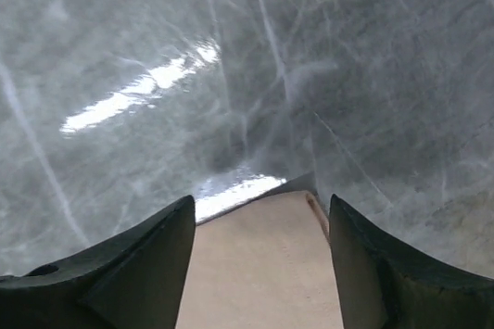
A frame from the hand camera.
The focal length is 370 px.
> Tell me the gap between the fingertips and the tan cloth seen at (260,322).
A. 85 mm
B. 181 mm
A
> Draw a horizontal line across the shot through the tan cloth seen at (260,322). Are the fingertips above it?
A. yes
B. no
A
